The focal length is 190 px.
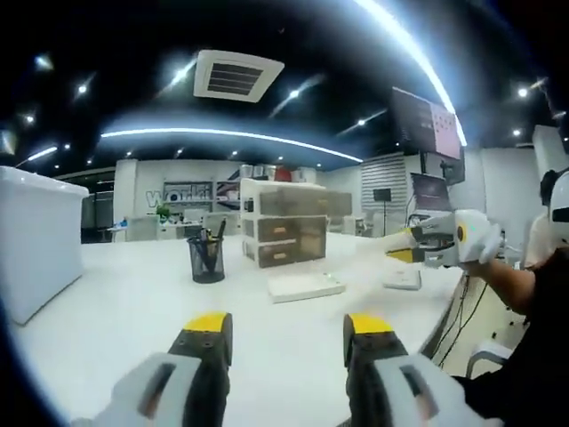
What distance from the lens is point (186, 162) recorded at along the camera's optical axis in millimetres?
4643

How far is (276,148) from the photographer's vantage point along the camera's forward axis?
191.55 inches

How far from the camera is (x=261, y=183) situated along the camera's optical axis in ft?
1.532

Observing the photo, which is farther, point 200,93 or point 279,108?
point 279,108

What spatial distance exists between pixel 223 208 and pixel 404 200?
5029 mm

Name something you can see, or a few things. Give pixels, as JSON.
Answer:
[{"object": "white desk", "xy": [133, 311]}, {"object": "tall white bin", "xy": [37, 240]}, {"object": "black mesh pen holder", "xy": [206, 259]}]

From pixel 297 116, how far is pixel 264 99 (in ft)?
2.733

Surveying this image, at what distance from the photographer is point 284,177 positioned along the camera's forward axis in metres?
5.696

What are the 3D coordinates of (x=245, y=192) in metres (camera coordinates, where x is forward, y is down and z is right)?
(0.551, -0.098, -0.128)

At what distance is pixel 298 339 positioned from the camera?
20.3 cm

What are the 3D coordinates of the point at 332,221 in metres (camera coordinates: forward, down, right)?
(4.132, -0.093, 0.986)

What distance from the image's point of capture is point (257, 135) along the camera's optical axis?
3661 mm

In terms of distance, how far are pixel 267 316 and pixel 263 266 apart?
8.69 inches

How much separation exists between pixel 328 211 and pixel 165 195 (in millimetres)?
5287

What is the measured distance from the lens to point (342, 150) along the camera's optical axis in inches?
191.28

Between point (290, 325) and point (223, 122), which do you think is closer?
point (290, 325)

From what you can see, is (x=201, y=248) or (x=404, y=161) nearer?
(x=201, y=248)

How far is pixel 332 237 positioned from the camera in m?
1.026
